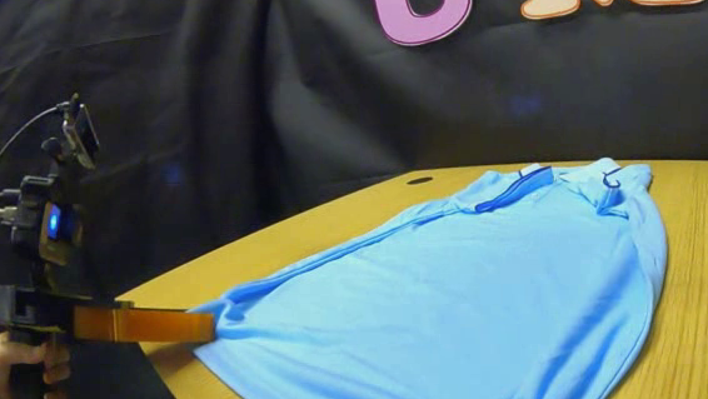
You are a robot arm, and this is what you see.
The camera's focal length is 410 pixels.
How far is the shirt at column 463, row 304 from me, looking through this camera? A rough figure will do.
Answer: 26 cm
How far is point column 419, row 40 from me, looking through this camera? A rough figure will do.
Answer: 84 cm
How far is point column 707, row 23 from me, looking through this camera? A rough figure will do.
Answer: 43 cm
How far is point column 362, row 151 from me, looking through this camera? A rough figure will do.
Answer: 104 cm
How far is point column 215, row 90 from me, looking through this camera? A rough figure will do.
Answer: 103 cm
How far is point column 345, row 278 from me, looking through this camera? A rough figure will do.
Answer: 37 cm
